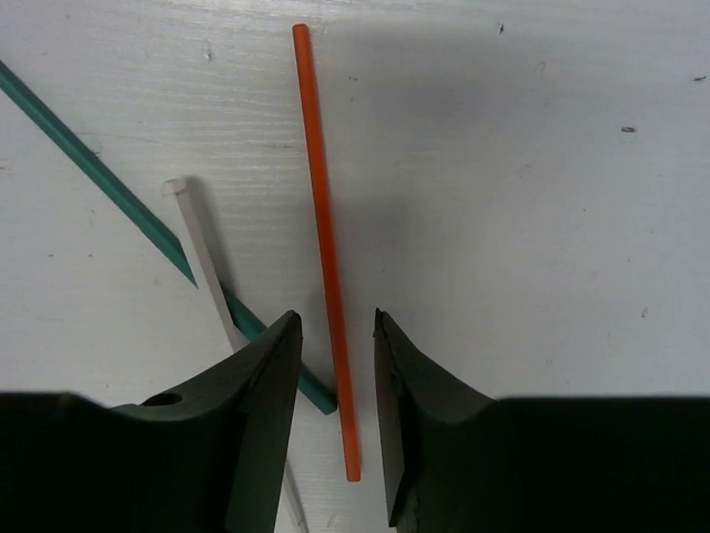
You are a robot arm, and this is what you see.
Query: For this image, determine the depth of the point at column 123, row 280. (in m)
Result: 0.157 m.
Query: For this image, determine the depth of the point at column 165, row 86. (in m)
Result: 0.125 m.
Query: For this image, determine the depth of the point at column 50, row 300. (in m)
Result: 0.161 m.
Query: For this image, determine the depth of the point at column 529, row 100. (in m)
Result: 0.129 m.
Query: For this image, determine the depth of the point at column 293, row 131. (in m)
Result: 0.132 m.
